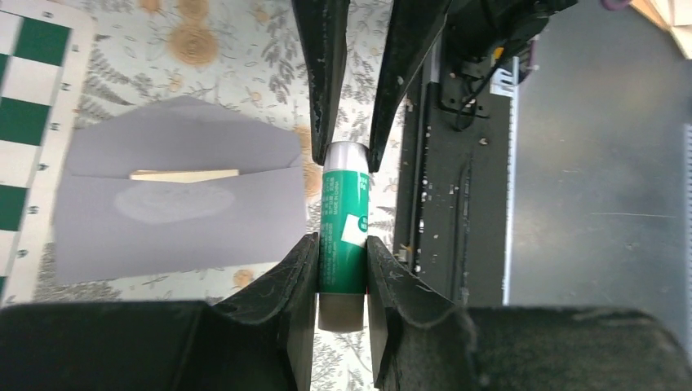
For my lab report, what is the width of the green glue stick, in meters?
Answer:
0.018
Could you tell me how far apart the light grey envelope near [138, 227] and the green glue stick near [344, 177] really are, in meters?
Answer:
0.267
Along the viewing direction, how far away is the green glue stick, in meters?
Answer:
0.133
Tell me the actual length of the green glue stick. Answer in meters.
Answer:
0.072
